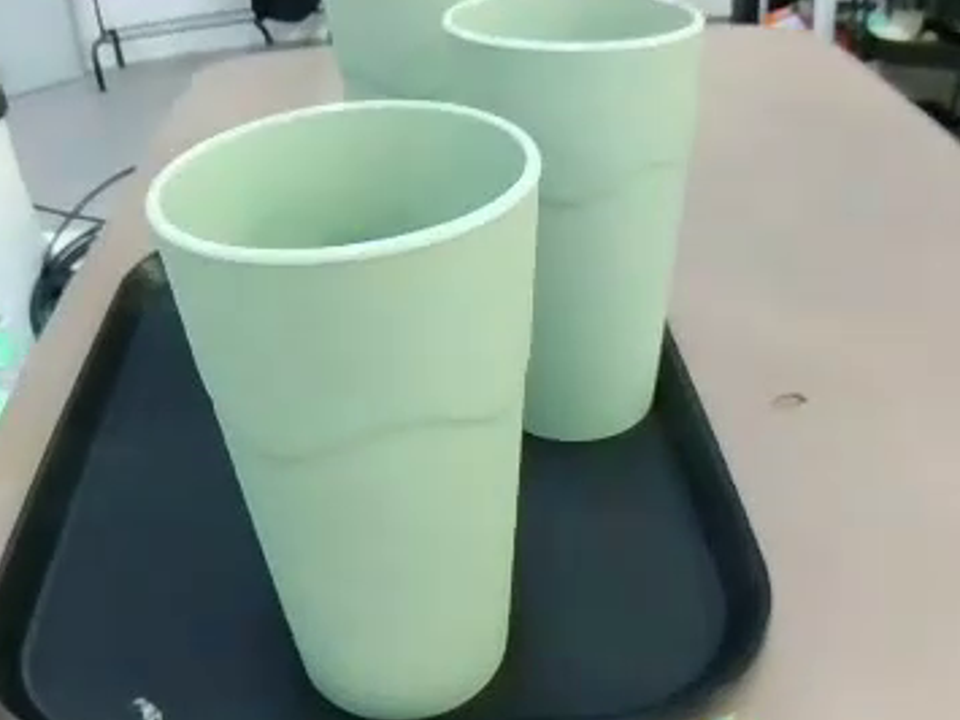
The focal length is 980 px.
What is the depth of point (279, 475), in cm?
22.0
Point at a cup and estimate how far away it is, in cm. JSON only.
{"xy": [339, 380], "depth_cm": 19.5}
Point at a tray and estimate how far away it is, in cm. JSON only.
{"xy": [133, 591], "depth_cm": 33.6}
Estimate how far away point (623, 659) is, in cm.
29.3
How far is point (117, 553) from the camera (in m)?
0.351
